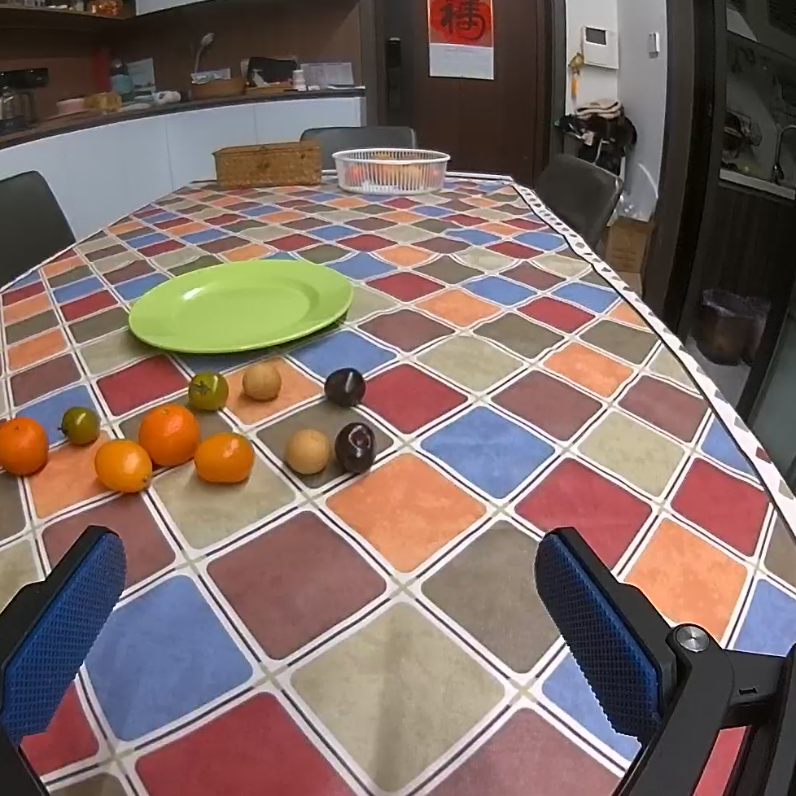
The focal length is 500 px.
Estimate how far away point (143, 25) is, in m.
1.892
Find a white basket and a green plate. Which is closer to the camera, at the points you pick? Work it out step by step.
White basket: at (361, 170), depth ≈ 95.4 cm
Green plate: at (243, 306), depth ≈ 49.8 cm
Compare the depths: 49.8 < 95.4
Closer to the camera: green plate
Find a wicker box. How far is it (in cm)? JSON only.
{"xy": [275, 163], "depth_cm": 109.4}
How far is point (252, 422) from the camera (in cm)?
33.8
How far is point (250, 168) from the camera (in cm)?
110.3
